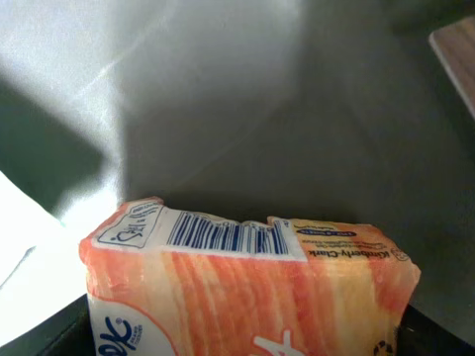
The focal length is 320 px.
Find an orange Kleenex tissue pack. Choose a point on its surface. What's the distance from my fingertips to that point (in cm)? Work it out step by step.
Where the fingertips would meet: at (233, 292), depth ≈ 9.5 cm
Orange Kleenex tissue pack: at (211, 285), depth ≈ 6.2 cm
Ahead = object depth - fingertip depth = 6.2 - 9.5 = -3.3 cm
Right of the fingertips ≈ -0.4 cm
Down from the fingertips ≈ -1.3 cm
Straight-line distance = sqrt(ahead^2 + right^2 + down^2) = sqrt((-3.3)^2 + (-0.4)^2 + (-1.3)^2) = 3.6 cm
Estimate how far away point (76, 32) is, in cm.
7.8
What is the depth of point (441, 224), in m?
0.09
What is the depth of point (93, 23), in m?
0.08
